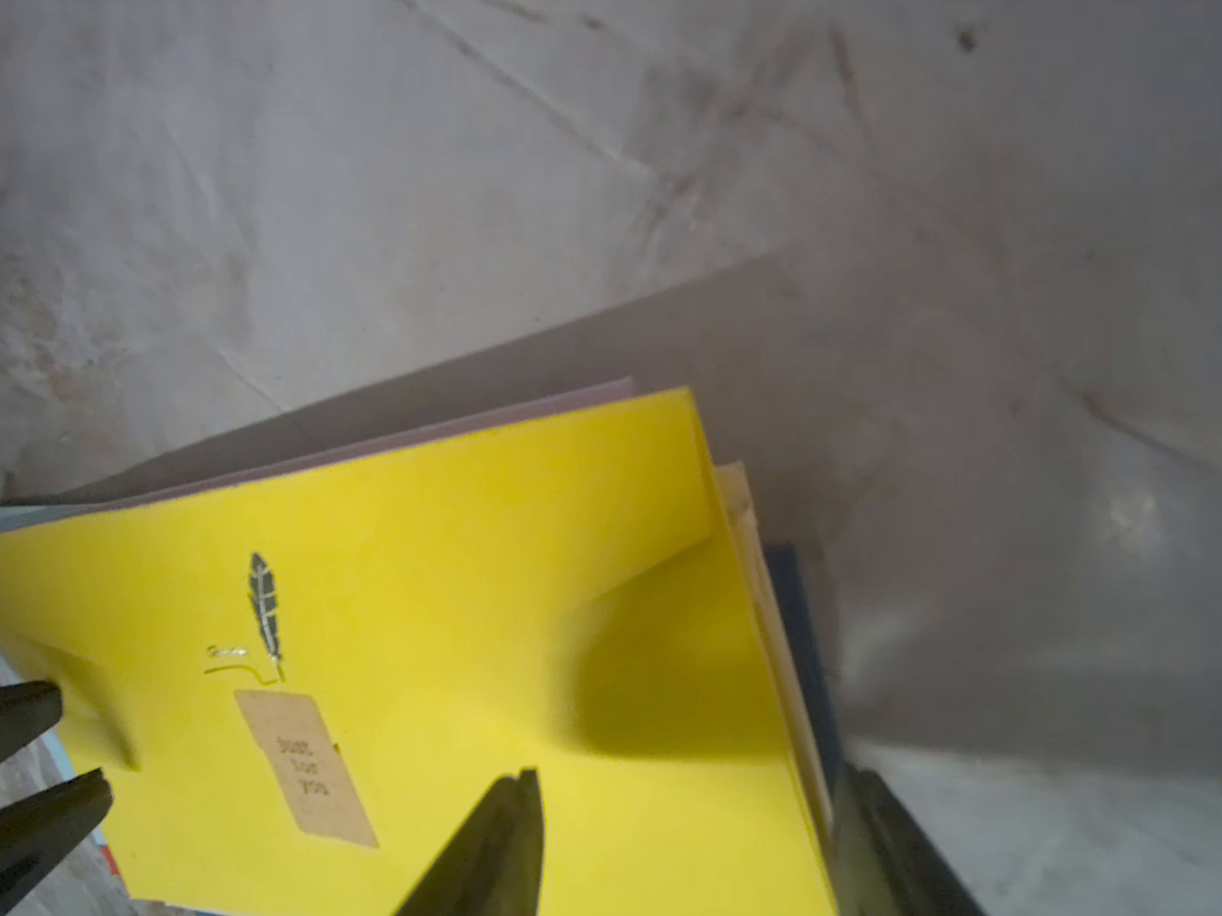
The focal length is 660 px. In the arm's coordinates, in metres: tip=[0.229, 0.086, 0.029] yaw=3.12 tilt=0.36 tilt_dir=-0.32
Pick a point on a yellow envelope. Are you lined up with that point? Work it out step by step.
Yellow envelope: pixel (516, 604)
Going straight down, the gripper lands at: (703, 780)
Gap right in the picture ≈ -0.029 m
Gap up in the picture ≈ 0.022 m
Picture right, in the arm's axes = (cos(yaw), sin(yaw)) = (cos(3.12), sin(3.12)) = (-1.000, 0.022)
Picture up, in the arm's axes = (-sin(yaw), cos(yaw)) = (-0.022, -1.000)
Move = gap right · picture right + gap up · picture up = -0.029 · (-1.000, 0.022) + 0.022 · (-0.022, -1.000) = (0.029, -0.023) m
New position = tip + move = (0.229, 0.086) + (0.029, -0.023) = (0.258, 0.063) m
Distance to move = √(0.029² + (-0.023)²) = 0.037 m
Lined up (within 0.02 m)? 0.037 ≥ 0.02, so no
